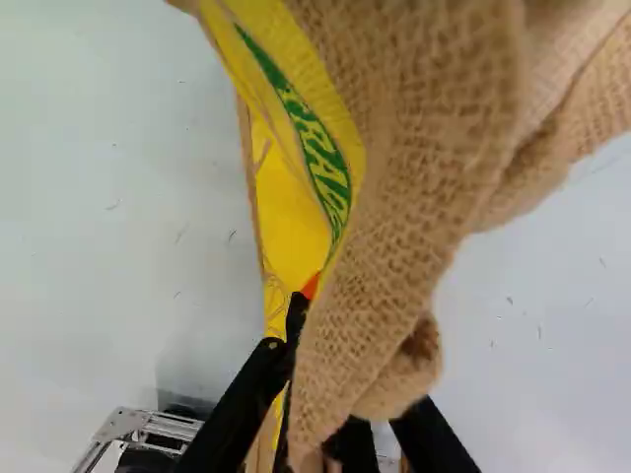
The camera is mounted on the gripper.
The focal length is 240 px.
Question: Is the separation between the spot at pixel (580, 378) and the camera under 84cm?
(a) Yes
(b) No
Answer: a

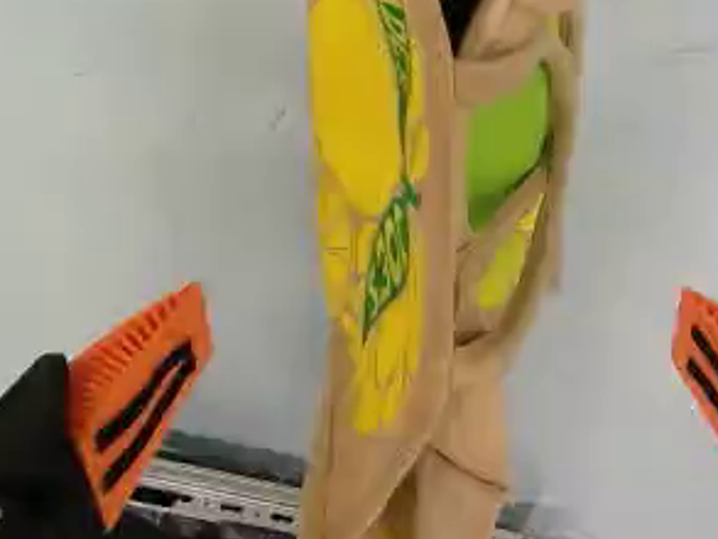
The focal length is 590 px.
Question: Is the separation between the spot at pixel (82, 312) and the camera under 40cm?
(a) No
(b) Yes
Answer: a

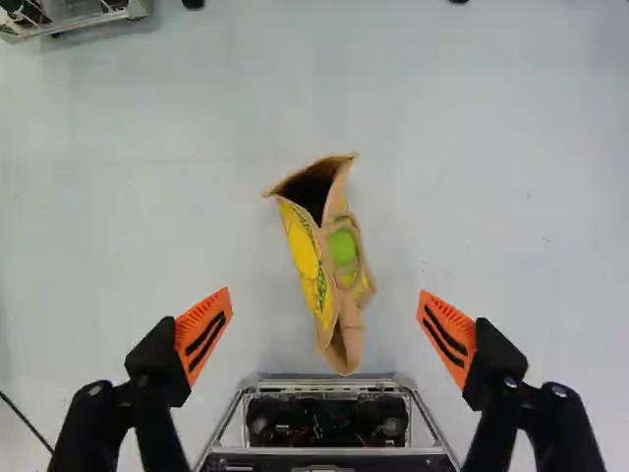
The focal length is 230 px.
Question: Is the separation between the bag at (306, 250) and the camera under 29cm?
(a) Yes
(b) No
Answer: b

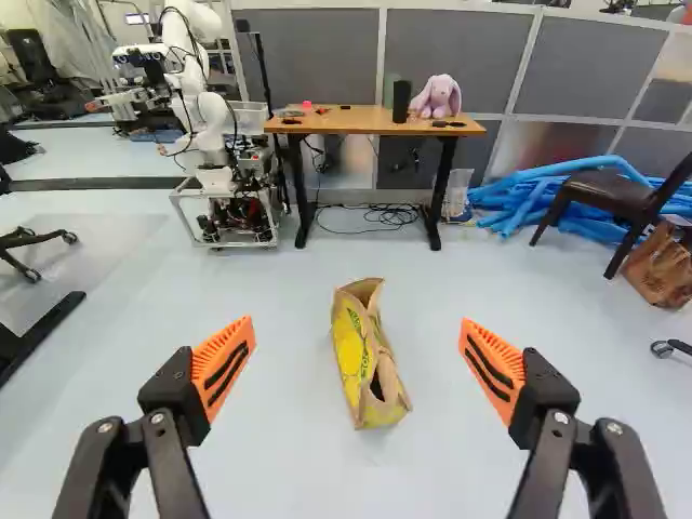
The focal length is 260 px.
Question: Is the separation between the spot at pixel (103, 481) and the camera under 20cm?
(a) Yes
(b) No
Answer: a

